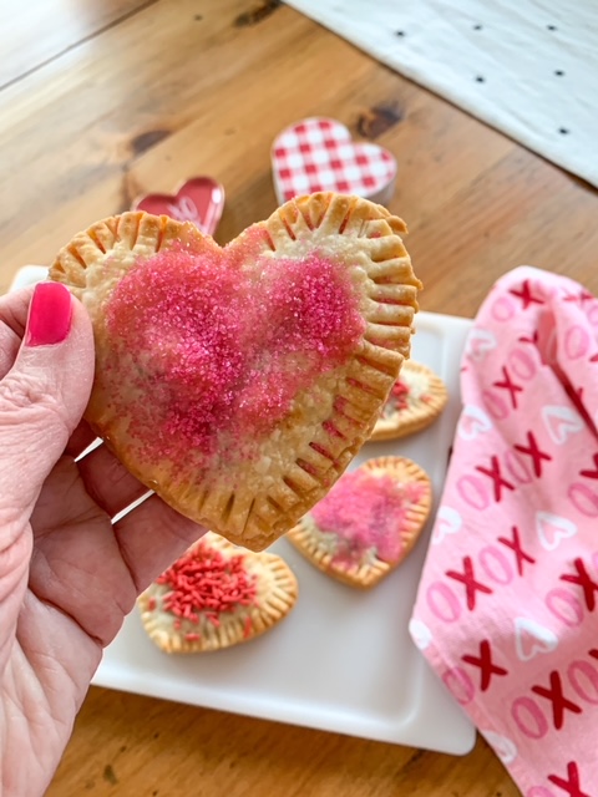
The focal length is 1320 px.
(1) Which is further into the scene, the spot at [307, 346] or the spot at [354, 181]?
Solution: The spot at [354, 181]
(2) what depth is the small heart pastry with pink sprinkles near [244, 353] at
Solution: 33.3 cm
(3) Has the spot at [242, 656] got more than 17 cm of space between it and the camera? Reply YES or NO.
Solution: YES
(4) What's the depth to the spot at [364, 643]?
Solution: 41.5 cm
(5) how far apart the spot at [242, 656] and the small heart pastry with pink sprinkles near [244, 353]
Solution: 12.2 cm
